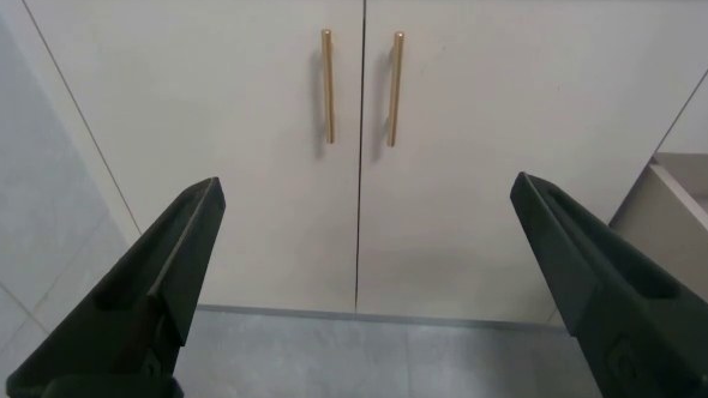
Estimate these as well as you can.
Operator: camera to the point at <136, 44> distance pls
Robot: about 45.1 cm
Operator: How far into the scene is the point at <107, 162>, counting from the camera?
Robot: about 56.9 cm
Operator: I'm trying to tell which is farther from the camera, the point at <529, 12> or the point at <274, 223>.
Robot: the point at <274, 223>
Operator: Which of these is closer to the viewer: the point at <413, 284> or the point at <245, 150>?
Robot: the point at <245, 150>
